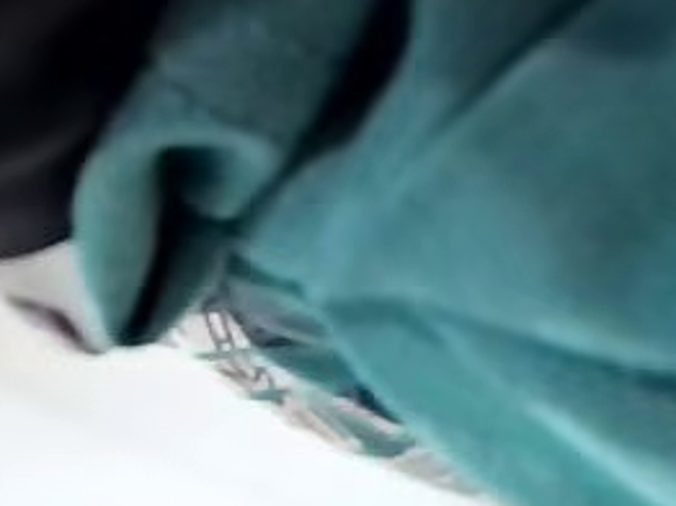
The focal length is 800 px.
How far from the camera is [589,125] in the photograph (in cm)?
6.9

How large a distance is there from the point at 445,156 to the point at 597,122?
0.014m

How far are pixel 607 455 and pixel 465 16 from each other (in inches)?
1.61

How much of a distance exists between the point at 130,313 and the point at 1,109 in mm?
27

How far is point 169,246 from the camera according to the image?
8.4cm

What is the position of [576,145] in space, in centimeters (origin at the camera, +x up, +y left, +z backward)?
(0.9, -2.1, -6.9)

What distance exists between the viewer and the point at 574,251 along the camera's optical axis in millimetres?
69

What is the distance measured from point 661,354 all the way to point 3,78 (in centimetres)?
6.0

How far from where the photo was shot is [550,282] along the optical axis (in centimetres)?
7.1

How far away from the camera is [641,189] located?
6.9cm

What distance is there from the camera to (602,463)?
0.074 meters

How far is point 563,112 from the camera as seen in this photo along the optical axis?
6.9 centimetres

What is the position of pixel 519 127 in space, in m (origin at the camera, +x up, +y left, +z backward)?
(0.011, -0.016, -0.070)

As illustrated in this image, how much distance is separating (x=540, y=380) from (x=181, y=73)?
0.042 m

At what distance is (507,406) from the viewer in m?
0.078

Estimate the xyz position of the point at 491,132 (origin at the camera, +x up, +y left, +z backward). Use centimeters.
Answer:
(1.1, -1.4, -7.1)

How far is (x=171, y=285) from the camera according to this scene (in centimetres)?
8.6
